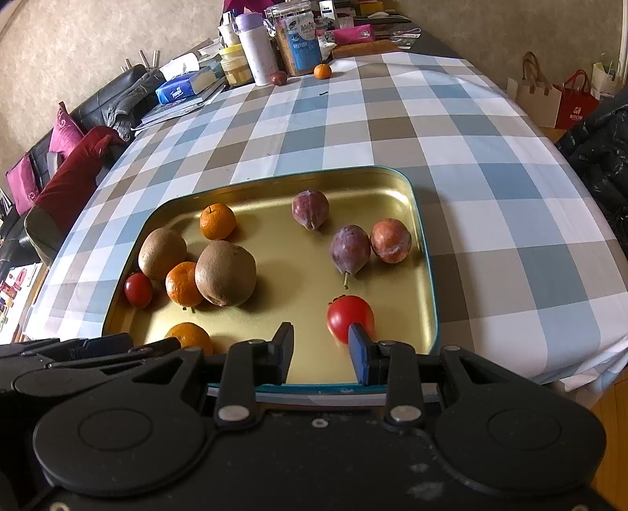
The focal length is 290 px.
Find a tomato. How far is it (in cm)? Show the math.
Location: (345, 311)
Edges: (326, 324), (372, 312)
Size in pixels = √((372 − 326)² + (324 − 312)²) = 48 px
True size ≈ 3.3 cm
Distance from the camera = focal length × true size ÷ size in pixels = 290 × 3.3 ÷ 48 = 19.9 cm
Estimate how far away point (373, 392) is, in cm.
17.2
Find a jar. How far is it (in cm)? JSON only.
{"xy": [234, 63], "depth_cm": 59.9}
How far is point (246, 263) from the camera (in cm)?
24.0
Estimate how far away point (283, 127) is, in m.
0.439
